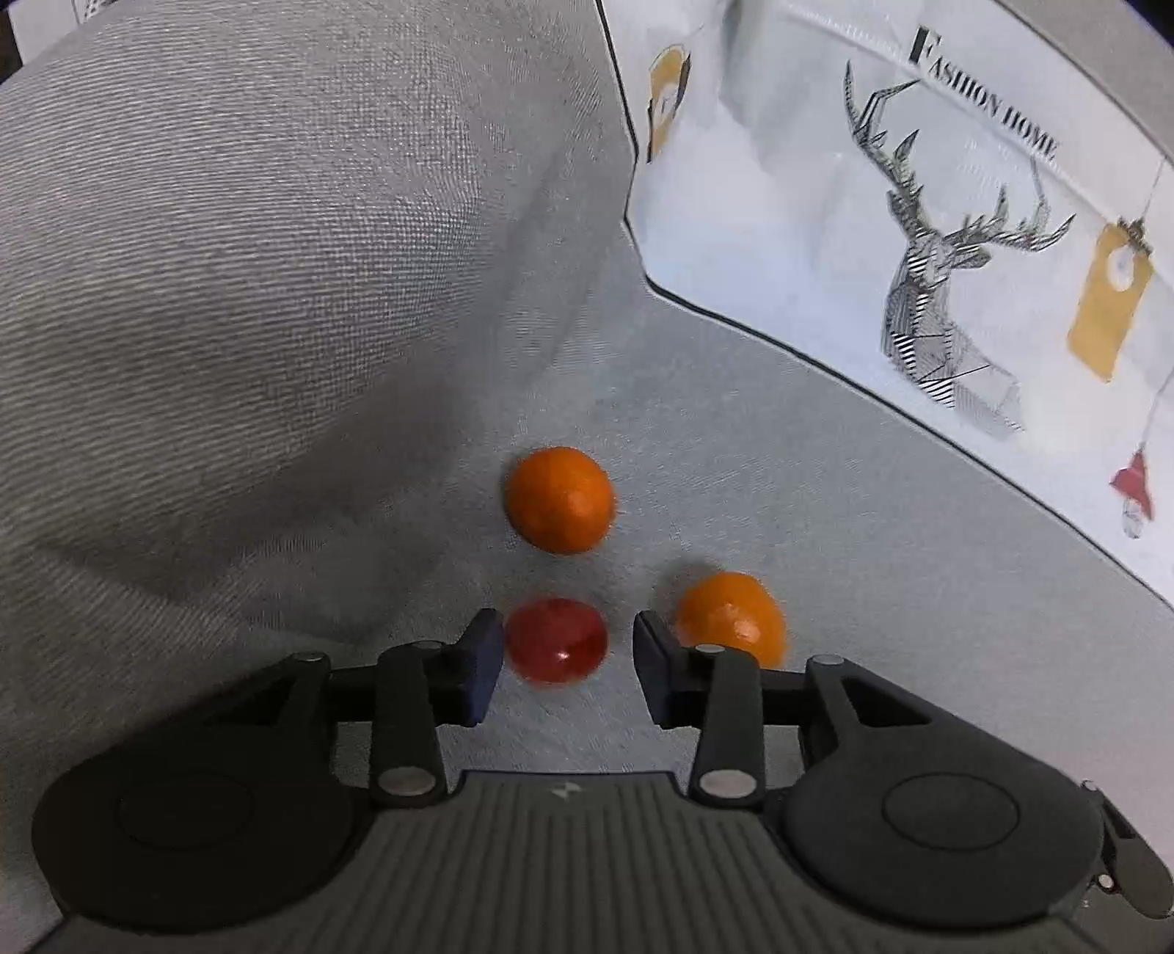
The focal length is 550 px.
Would a 7 centimetres slot accommodate the orange fruit located at <560, 501> widthwise? Write 1 for yes and 0 for no.
1
